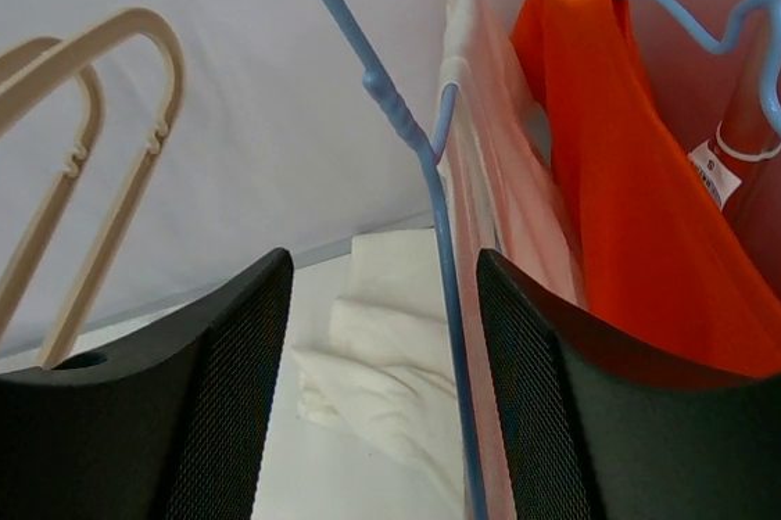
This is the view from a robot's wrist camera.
1. If the robot picked up the orange fabric t-shirt at 672,278, would it need to carry it left or right to reach the white cloth at 379,382?
Left.
2. Which way does the orange fabric t-shirt at 672,278 need to move relative to the camera to reach the white cloth at 379,382, farther or closer?
Farther.
3. Regarding the picture, is the white cloth at 379,382 down or up from the orange fabric t-shirt at 672,278?
Down.
